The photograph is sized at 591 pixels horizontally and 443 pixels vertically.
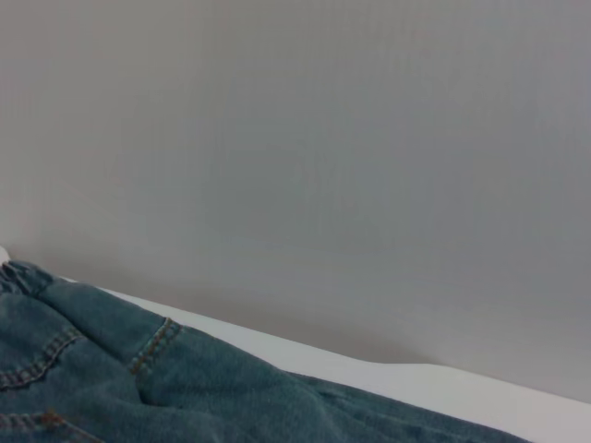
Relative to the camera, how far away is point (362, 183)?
1.179ft

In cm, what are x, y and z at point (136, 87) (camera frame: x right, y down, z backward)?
(-11.7, -9.6, -39.9)

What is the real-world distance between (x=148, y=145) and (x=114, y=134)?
30 millimetres

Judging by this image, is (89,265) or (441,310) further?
(89,265)

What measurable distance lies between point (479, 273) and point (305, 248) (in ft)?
0.380

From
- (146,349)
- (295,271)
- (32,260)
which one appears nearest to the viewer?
(146,349)

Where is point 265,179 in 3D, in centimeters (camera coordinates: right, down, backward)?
(-2.5, -3.0, -38.3)

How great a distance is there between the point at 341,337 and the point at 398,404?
9.5 centimetres

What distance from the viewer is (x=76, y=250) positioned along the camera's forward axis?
1.536 ft

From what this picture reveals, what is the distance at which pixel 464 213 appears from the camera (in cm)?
34.1

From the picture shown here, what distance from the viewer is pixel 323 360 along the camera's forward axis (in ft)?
1.193

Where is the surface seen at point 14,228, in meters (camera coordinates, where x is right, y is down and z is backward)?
(-0.248, 0.005, -0.488)

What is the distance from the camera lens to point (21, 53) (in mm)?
427

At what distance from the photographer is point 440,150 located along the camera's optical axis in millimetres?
336

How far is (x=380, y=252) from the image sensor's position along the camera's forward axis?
0.368 meters

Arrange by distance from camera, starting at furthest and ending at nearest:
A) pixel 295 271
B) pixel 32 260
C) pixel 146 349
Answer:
pixel 32 260 > pixel 295 271 > pixel 146 349

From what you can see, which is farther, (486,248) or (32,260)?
(32,260)

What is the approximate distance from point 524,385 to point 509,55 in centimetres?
20.3

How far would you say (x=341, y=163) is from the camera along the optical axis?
1.183 ft

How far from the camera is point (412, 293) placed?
368 millimetres

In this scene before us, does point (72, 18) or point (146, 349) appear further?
point (72, 18)

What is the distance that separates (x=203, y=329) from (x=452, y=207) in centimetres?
18.5

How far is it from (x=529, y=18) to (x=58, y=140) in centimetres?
34.3
